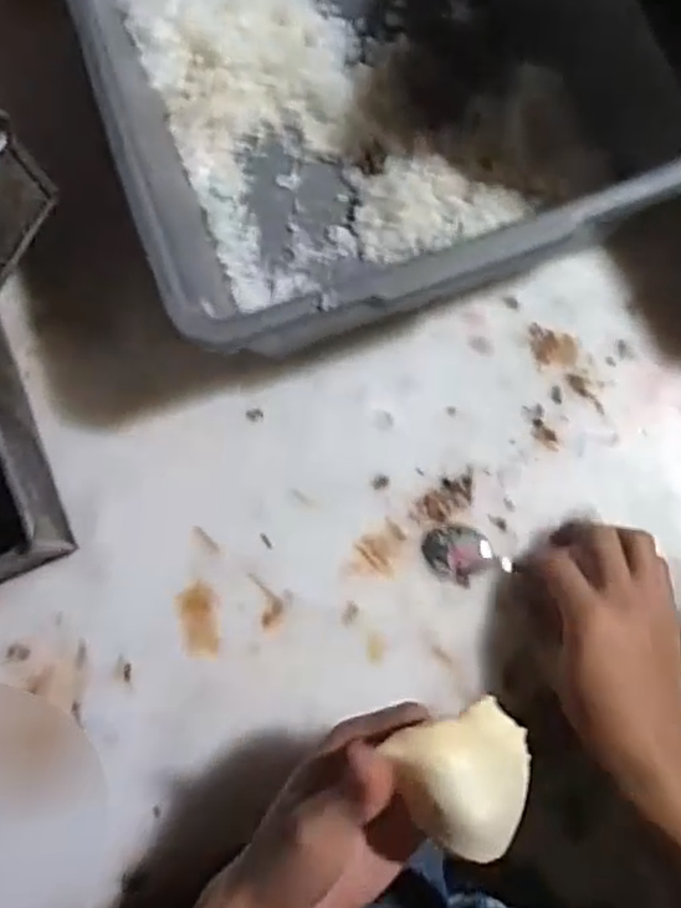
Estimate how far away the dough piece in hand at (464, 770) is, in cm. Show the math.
Opposite edges: (444, 717), (497, 861)
Physical span: about 6.6 cm
Span in pixels = sqrt((497 - 444)^2 + (861 - 717)^2) = 153 px
Focal length: about 750 px
Depth = focal length * physical span / span in pixels = 750 * 6.6 / 153 = 32.4 cm
